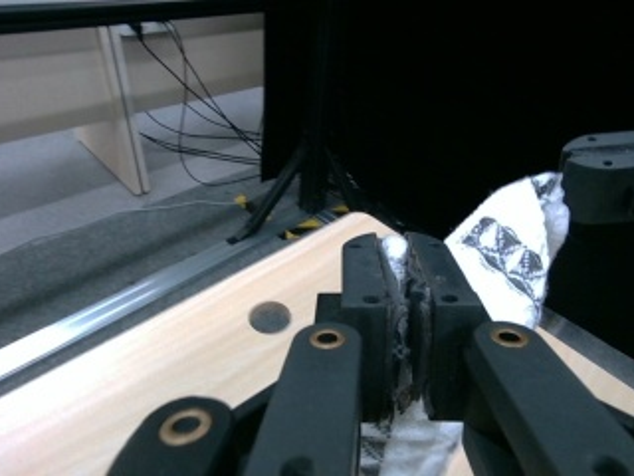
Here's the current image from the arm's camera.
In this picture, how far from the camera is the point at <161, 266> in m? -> 1.42 meters
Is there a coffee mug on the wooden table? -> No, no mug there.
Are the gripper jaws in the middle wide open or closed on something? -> They're closed on the patterned fabric.
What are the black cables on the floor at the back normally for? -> They normally carry power or data between devices.
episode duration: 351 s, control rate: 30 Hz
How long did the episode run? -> The episode ran for 351 s.
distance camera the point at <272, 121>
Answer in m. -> 1.46 meters
